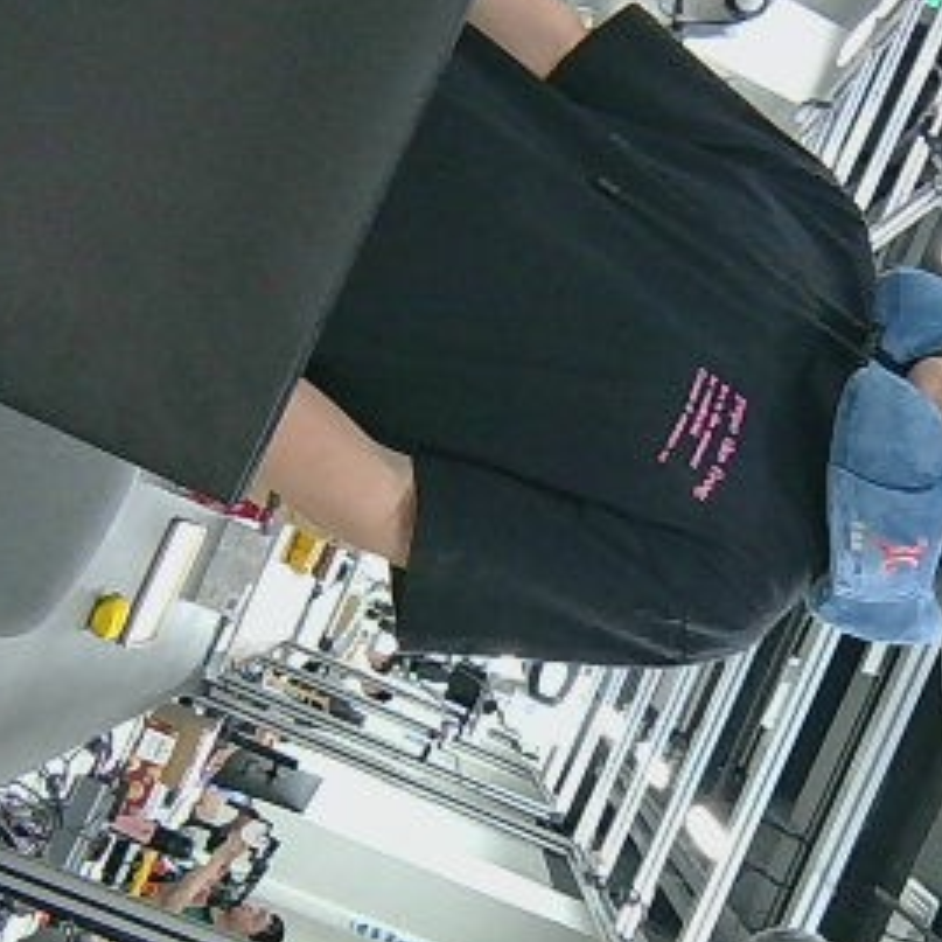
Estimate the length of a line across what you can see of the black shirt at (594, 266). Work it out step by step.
Real size ~ 49.6 cm
Edges: (566, 656), (612, 24)
Size in pixels = sqrt((612 - 566)**2 + (656 - 24)**2) = 634 px
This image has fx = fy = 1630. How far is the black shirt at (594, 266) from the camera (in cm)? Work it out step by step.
Depth = focal length * real size / size in pixels = 1630 * 49.6 / 634 = 127.5 cm
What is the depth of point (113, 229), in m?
0.606
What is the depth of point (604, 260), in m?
1.220
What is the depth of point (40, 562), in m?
1.776
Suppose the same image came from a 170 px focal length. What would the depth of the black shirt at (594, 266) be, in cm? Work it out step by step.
Depth = focal length * real size / size in pixels = 170 * 49.6 / 634 = 13.3 cm
